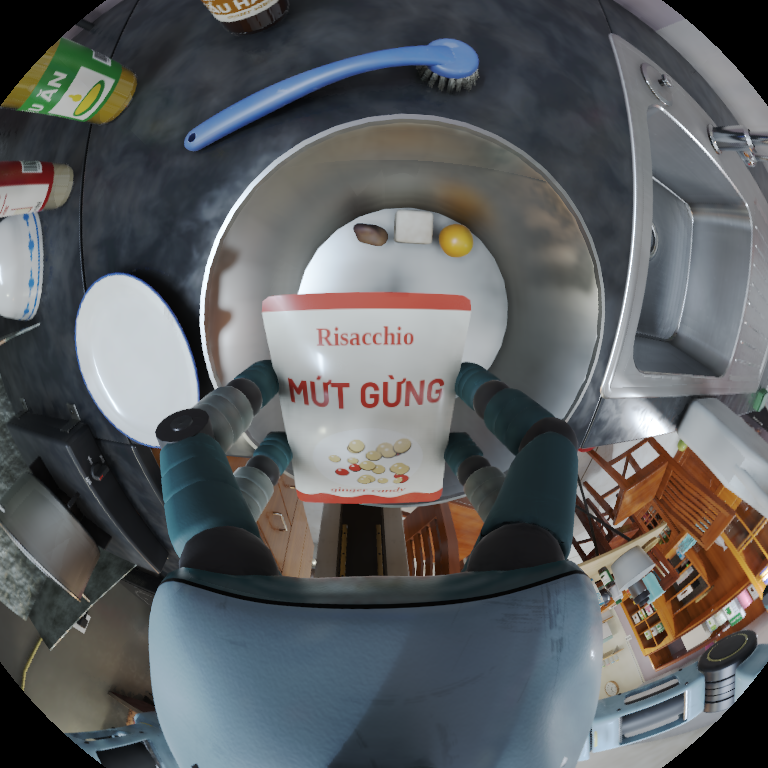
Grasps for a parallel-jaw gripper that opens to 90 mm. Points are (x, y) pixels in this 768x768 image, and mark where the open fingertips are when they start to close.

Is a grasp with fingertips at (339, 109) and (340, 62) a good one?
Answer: Yes

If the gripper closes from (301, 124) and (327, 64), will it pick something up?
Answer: Yes

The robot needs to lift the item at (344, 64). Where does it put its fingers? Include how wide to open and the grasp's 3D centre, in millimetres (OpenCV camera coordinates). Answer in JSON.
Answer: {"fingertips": [[345, 57], [353, 107]], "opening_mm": 57, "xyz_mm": [-27, -233, 130]}

